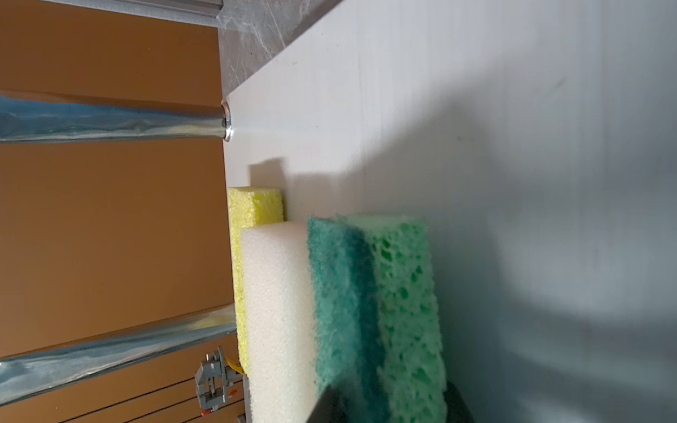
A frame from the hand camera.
What's the z-distance of the dark green sponge at (388,307) from the camera (inches)? Answer in JSON. Answer: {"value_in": 3.1}
Now find how far pixel (420,346) is from the dark green sponge at (388,307). [inches] Answer in JSON. Answer: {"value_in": 0.4}
For pixel (51,381) and pixel (588,69), which is farther from the camera? Answer in JSON. Answer: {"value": "pixel (51,381)"}
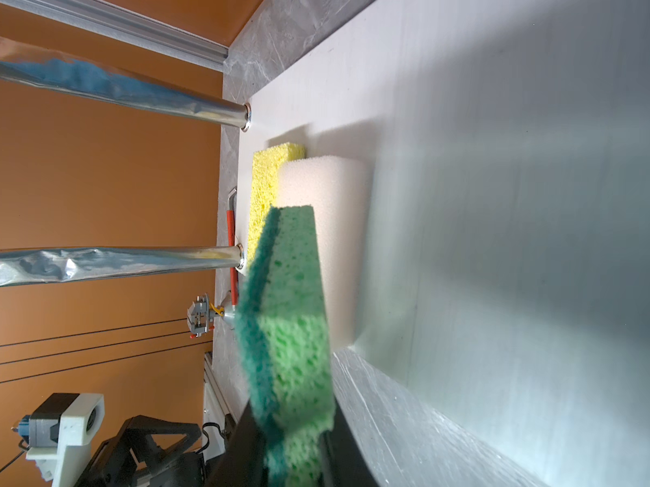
What's the z-distance of pixel (173,354) from the camera (inches)? Answer in JSON. Answer: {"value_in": 27.2}
Now find how far pixel (539,161) is from pixel (173,354). [inches] Answer in JSON. Answer: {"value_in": 32.1}
For pixel (529,126) and pixel (349,326), which is farther from the camera? Answer in JSON. Answer: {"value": "pixel (349,326)"}
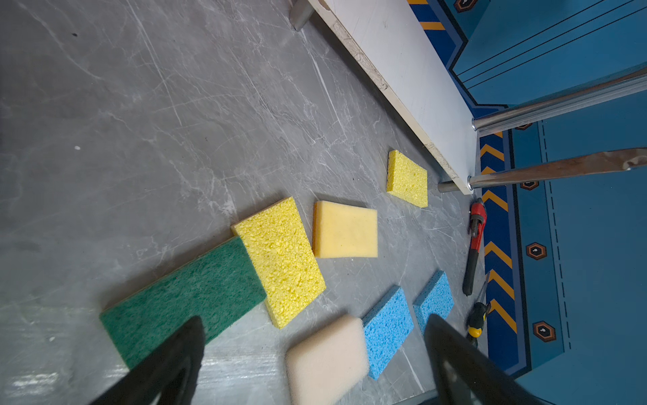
What's the z-distance of the green sponge at (182,298) from the camera (inches)? Answer in JSON. Answer: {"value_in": 7.6}
Now find how far pixel (323,117) is from the green sponge at (182,298). [inches] Answer in JSON. Answer: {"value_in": 10.8}
For pixel (75,281) and pixel (282,167), which is farther from the camera? Answer in JSON. Answer: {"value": "pixel (282,167)"}
